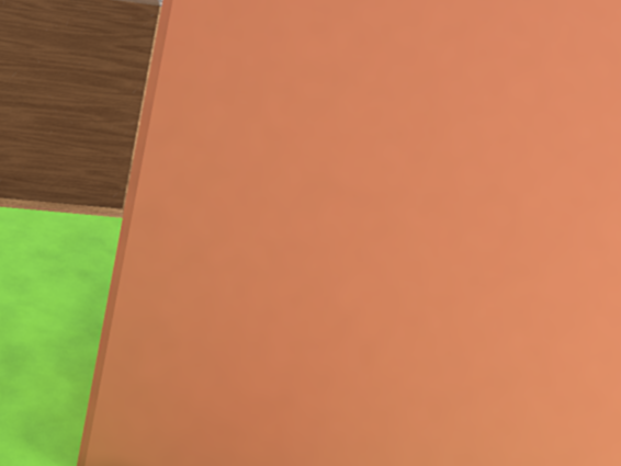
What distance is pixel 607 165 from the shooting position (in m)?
0.91

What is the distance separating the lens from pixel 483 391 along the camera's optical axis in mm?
1012

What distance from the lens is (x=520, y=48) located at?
887 millimetres

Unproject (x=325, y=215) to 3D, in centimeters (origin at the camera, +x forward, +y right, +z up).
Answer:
(97.4, 1.0, 1.2)

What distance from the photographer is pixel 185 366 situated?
41.81 inches

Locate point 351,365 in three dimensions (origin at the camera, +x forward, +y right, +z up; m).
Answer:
(1.027, 0.030, -0.096)

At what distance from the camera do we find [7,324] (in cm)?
129.3

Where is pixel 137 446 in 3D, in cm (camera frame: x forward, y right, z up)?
(110.9, -13.5, -16.7)

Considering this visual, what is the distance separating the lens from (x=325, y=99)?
0.93 meters

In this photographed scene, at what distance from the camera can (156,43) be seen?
3.105 ft

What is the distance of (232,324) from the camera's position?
1.03m

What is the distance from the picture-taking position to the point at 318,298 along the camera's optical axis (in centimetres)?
100.7

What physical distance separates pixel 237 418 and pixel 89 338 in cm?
27.6
